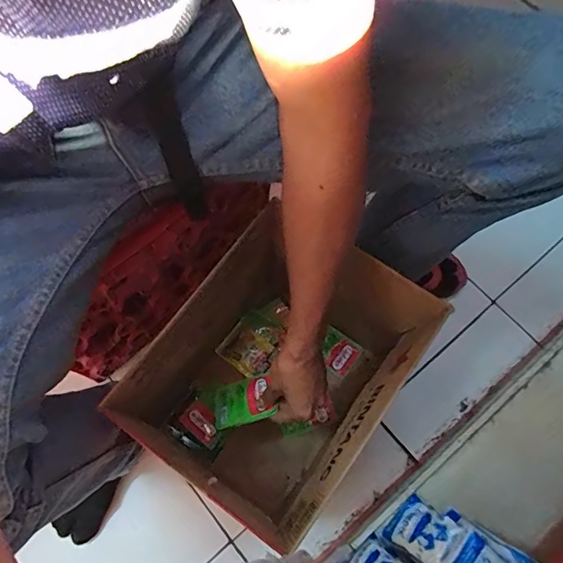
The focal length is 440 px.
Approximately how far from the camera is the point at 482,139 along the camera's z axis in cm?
35.4

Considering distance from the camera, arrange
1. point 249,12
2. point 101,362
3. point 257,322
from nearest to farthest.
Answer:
point 249,12 < point 101,362 < point 257,322

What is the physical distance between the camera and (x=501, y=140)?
350mm

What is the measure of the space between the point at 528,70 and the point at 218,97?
0.762 feet

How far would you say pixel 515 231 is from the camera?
0.892m

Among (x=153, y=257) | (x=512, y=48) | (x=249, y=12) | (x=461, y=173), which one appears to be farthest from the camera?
(x=153, y=257)

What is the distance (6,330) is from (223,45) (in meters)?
0.277

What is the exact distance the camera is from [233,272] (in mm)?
612

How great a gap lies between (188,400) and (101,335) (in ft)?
0.606

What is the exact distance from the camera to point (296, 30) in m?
0.245

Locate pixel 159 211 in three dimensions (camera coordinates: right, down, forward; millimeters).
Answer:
(-133, -73, 472)

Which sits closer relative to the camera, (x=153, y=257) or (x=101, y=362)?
(x=153, y=257)

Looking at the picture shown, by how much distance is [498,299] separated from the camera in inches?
32.54

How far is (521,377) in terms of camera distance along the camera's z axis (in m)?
0.698

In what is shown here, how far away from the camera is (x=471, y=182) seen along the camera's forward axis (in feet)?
1.257

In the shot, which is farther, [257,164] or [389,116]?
[257,164]

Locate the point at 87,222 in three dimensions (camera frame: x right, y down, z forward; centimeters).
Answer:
(-17.5, -5.1, 38.8)

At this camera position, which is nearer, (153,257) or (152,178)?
(152,178)

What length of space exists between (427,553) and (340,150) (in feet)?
1.673

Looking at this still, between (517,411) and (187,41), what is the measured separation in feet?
2.200

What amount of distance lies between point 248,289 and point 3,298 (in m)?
0.378

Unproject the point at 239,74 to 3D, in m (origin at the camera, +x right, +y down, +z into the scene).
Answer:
(-0.037, -0.168, 0.376)

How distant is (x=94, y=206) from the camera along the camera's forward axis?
0.395 m
